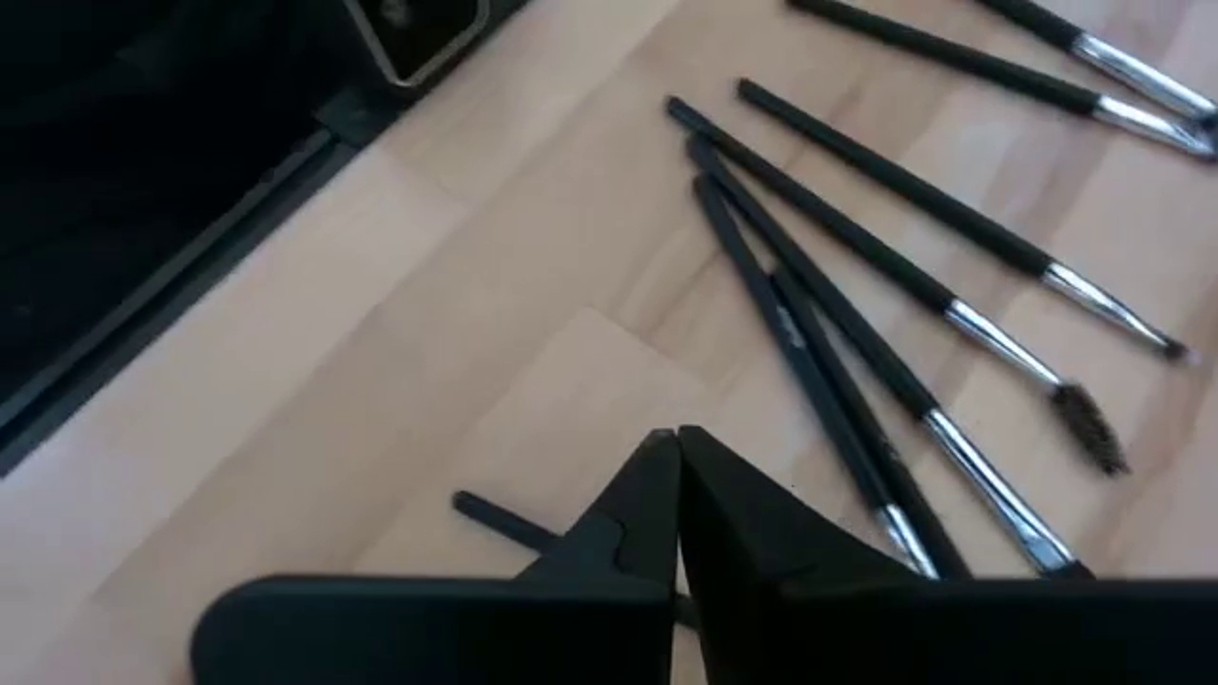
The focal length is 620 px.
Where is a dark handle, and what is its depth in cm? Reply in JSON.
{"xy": [1024, 257], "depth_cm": 16.6}
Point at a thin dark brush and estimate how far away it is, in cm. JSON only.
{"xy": [1076, 408], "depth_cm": 14.9}
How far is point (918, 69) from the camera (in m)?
0.196
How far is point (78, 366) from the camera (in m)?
0.174
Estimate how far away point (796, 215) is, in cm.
17.8
